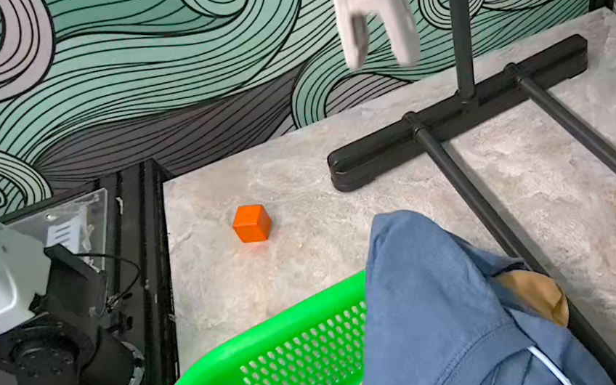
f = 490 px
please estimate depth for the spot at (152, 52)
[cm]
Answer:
69.6 cm
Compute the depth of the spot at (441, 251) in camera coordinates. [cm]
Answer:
32.6 cm
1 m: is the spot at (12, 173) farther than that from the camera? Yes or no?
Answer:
no
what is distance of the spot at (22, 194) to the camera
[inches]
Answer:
31.0 in
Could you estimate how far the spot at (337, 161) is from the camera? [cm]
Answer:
60.2 cm
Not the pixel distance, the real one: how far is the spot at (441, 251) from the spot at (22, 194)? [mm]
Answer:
648 mm
